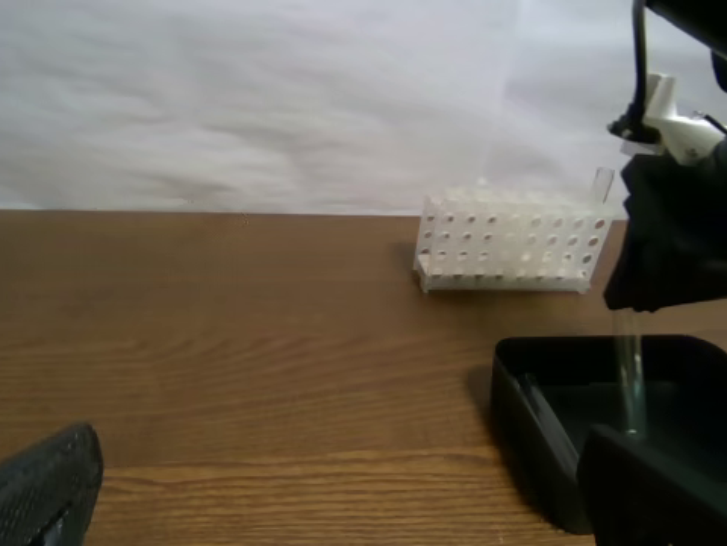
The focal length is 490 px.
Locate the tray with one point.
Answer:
(544,417)

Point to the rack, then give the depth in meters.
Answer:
(514, 241), 0.485 meters

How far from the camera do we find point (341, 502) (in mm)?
277

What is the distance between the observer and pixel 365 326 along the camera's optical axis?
431mm

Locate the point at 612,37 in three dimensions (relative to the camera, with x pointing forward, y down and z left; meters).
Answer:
(0.588, -0.277, -0.292)

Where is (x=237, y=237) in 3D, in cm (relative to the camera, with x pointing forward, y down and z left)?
(55.5, -4.1, 14.5)

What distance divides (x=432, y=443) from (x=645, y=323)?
284 millimetres

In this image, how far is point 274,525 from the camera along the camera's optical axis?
10.25 inches

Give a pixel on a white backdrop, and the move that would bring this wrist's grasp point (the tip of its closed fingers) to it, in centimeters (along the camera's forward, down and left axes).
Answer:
(165, 91), offset (43.5, -23.7, 21.4)

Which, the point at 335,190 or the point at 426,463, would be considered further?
the point at 335,190

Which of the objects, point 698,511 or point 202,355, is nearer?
point 698,511

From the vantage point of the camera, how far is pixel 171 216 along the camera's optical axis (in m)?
0.586

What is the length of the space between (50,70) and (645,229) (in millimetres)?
570

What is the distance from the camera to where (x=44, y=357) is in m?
0.355

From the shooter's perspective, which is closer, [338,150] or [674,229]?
[674,229]

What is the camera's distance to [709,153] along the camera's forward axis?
0.264 meters

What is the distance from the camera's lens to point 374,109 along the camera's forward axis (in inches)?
22.94

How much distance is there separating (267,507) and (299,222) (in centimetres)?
39.2

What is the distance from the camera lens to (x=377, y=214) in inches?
25.72

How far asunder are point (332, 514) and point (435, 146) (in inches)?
18.39
